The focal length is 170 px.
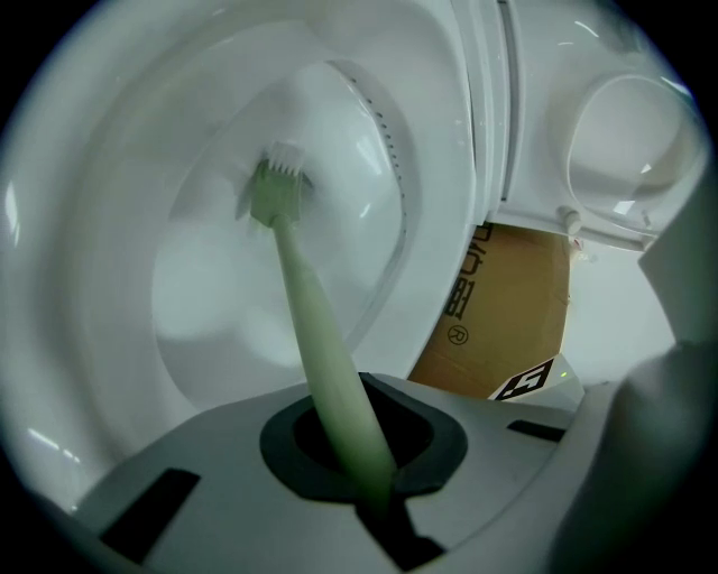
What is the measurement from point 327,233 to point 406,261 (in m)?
0.148

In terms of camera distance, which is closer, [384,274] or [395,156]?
[395,156]

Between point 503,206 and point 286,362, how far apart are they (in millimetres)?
467

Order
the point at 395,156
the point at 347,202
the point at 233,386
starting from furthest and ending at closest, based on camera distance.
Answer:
the point at 347,202
the point at 395,156
the point at 233,386

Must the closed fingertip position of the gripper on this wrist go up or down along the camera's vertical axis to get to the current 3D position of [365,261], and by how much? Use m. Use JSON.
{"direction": "up", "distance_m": 0.100}

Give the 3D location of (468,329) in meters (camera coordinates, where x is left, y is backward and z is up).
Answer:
(-0.187, -0.257, -0.071)

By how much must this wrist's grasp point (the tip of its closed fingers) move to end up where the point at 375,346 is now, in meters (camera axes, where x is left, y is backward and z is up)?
(-0.013, -0.113, -0.028)

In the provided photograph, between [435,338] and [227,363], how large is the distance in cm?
30.6

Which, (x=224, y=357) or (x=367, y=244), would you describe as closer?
(x=224, y=357)

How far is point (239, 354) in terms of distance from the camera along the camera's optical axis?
169mm

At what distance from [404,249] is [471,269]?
0.477ft

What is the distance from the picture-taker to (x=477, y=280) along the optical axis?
0.282 metres

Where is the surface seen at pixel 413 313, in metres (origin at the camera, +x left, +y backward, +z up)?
(-0.075, -0.229, -0.036)

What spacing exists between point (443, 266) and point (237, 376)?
30.5cm

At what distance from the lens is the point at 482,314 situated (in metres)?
0.256

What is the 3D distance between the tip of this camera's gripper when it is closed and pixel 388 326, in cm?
12.7

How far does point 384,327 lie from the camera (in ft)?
0.770

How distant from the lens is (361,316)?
10.32 inches

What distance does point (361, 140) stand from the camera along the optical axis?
7.70 inches

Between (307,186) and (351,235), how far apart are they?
0.442ft

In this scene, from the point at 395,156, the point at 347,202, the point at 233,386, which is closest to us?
the point at 233,386

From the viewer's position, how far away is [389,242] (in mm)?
303

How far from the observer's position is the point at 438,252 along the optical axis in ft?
0.793

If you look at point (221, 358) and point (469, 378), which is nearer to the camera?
point (221, 358)

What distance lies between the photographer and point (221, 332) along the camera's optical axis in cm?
15.9

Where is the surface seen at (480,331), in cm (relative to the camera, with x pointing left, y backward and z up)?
(-20.6, -24.7, -7.4)

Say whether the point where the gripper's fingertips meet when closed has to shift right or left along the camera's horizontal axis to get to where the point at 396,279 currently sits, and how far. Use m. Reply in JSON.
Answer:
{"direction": "right", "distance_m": 0.050}
